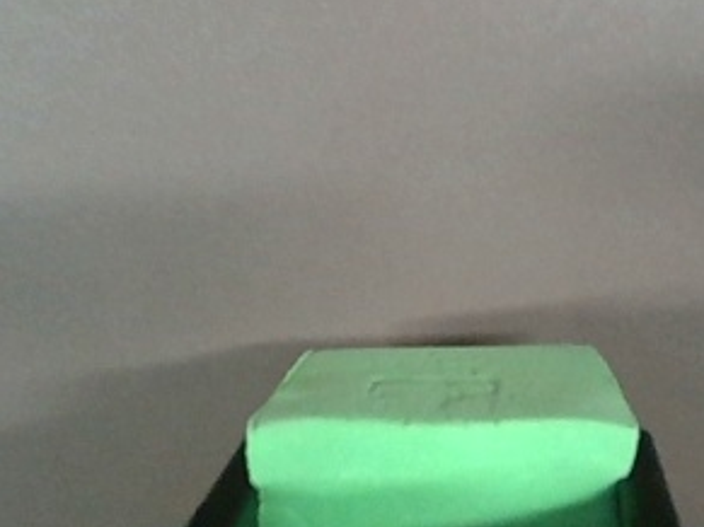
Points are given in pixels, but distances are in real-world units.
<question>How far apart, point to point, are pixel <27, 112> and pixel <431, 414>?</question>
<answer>Pixel <27, 112> and pixel <431, 414> sit about 129 mm from each other.</answer>
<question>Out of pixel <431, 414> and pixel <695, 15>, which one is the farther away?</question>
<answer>Between pixel <431, 414> and pixel <695, 15>, the one lying at greater depth is pixel <695, 15>.</answer>
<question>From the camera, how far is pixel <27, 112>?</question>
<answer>Pixel <27, 112> has a depth from the camera of 220 mm.</answer>
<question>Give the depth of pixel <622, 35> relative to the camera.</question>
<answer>Judging by eye, pixel <622, 35> is 206 mm from the camera.</answer>
